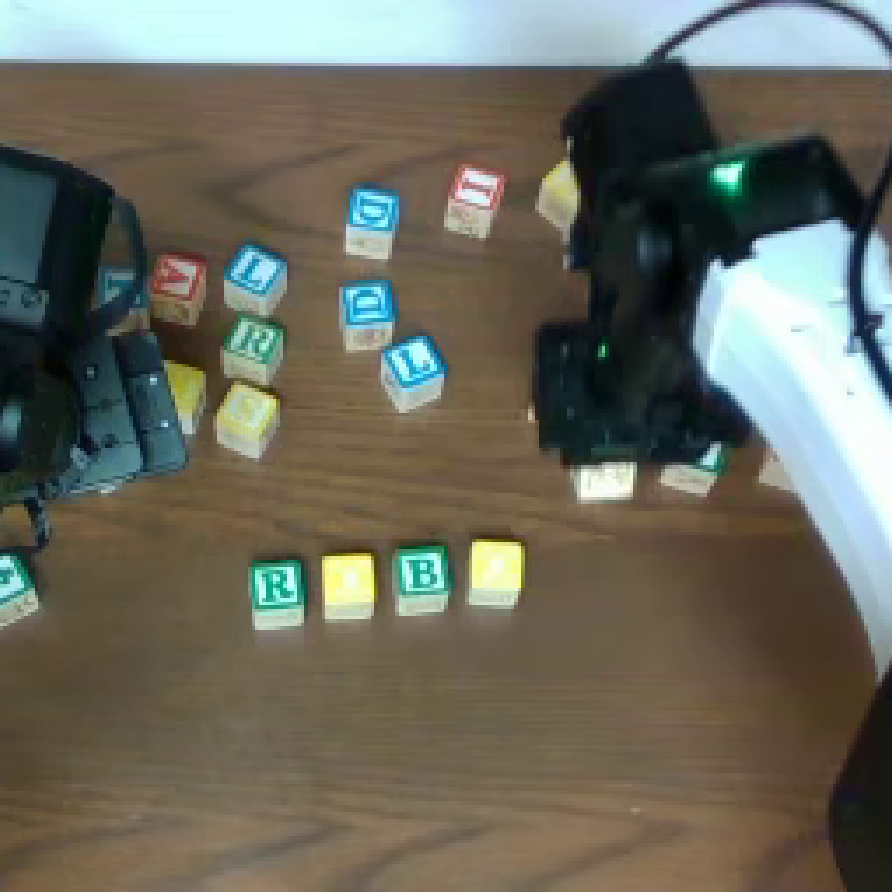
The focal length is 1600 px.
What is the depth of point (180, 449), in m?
0.74
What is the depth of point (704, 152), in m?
0.68
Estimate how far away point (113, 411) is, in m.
0.71
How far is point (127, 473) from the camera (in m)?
0.72
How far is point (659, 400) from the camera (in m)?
0.74
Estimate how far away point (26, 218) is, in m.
0.59
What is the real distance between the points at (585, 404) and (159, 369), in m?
0.21
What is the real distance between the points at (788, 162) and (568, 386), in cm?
18.7
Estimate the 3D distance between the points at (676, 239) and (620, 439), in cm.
18.1
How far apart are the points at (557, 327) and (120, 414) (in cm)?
22.8
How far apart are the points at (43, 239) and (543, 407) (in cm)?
28.9
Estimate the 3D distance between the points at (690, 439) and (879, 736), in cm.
29.2
